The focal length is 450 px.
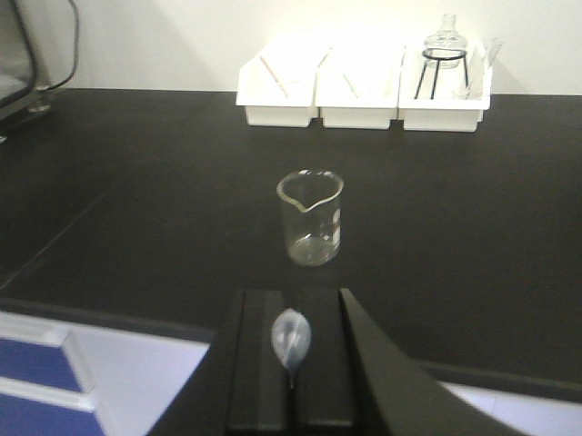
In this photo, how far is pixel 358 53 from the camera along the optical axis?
101.8 cm

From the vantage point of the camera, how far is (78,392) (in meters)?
0.688

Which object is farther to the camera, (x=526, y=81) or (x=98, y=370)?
(x=526, y=81)

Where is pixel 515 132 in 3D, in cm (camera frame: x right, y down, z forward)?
(41.2, -13.2, 83.4)

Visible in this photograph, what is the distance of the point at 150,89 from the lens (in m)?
1.197

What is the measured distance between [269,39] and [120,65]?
414 mm

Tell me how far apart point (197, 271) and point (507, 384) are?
0.366 meters

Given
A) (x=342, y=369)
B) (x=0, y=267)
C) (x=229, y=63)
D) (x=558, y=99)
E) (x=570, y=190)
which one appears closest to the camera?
(x=342, y=369)

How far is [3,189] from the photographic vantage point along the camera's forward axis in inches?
31.56

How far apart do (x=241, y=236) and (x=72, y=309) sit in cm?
22.6

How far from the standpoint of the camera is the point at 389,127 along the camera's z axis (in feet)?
2.923

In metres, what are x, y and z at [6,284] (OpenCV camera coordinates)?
(-0.366, 0.105, 0.584)

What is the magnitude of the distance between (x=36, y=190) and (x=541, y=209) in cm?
80.6

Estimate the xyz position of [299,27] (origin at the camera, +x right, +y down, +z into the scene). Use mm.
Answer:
(20, -402, 1027)

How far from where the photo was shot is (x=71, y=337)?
2.037 ft

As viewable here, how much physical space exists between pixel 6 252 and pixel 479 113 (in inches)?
31.46

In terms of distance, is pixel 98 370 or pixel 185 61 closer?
pixel 98 370

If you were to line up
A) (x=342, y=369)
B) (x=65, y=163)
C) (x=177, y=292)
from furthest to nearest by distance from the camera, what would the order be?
(x=65, y=163) > (x=177, y=292) > (x=342, y=369)

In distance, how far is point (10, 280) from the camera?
0.592 metres

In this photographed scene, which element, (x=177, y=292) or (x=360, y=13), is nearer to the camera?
(x=177, y=292)

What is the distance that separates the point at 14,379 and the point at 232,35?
822 mm

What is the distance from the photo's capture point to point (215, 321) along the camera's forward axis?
1.653ft

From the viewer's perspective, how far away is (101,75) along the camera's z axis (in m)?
1.207
